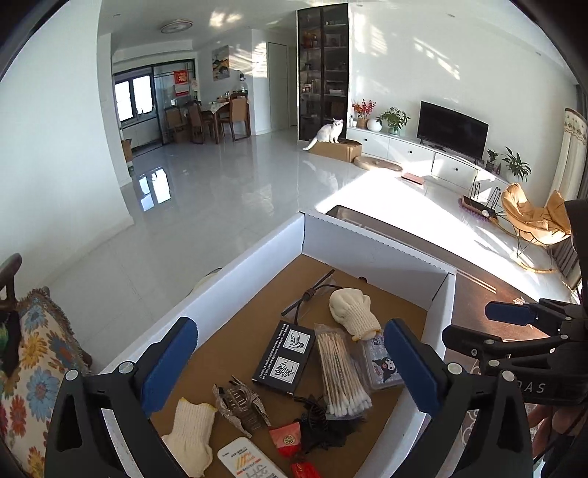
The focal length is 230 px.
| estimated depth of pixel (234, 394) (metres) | 0.224 |
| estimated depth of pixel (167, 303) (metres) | 1.028 |
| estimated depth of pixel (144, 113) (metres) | 3.405 |
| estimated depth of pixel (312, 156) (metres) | 2.706 |
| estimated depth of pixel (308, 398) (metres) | 0.250 |
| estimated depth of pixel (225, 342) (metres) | 0.320 |
